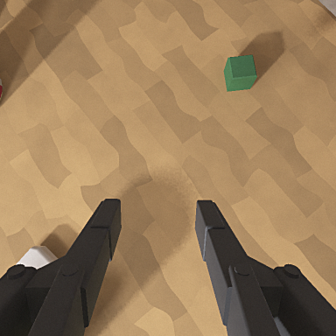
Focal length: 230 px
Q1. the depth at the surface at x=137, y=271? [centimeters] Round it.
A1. Looks like 22 centimeters.

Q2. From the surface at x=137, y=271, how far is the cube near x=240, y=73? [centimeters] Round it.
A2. 21 centimeters or so.

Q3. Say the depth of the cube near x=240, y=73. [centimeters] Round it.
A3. Around 23 centimeters.

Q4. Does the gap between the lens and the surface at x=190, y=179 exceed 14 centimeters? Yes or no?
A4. Yes

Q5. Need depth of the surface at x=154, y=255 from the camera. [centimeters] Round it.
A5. About 22 centimeters.

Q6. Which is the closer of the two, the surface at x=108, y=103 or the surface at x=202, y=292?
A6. The surface at x=202, y=292 is closest.

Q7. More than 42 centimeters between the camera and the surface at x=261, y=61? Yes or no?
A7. No

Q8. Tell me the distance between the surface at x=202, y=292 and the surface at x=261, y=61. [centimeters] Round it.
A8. About 25 centimeters, straight-line.

